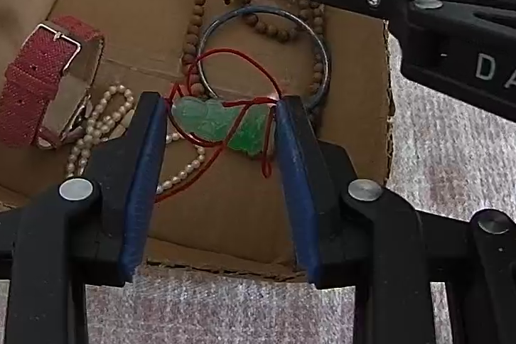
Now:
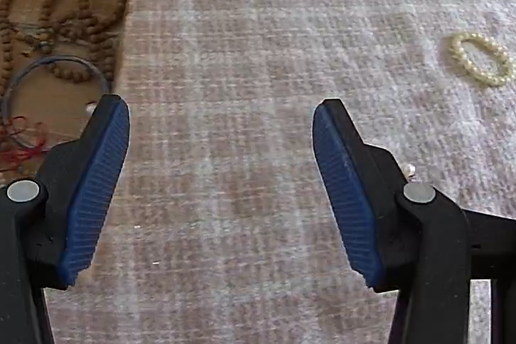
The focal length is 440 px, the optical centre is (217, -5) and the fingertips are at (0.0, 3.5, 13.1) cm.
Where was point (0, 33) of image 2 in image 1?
out of view
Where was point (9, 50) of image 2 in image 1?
out of view
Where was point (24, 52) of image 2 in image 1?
out of view
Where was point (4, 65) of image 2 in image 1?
[195, 8]
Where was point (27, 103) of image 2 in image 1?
[222, 58]
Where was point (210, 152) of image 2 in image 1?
[413, 134]
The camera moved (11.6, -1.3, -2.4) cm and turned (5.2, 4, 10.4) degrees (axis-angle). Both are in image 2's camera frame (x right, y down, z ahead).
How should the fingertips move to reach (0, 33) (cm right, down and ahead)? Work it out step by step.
Match in image 1: out of view, so can't triangulate
Estimated depth: about 28.1 cm
Right of the camera: about -15.3 cm
Down from the camera: about 2.7 cm
Offset = (right, down, depth) - fingertips = (-15.3, 2.7, 28.1) - (0.0, 3.5, 13.1) = (-15.3, -0.8, 15.0) cm
If I closed now, would that point be between the fingertips? no
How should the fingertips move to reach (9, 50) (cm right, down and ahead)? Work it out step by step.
Match in image 1: out of view, so can't triangulate
Estimated depth: about 27.4 cm
Right of the camera: about -14.2 cm
Down from the camera: about 3.7 cm
Offset = (right, down, depth) - fingertips = (-14.2, 3.7, 27.4) - (0.0, 3.5, 13.1) = (-14.2, 0.2, 14.3) cm
If I closed now, would that point be between the fingertips? no
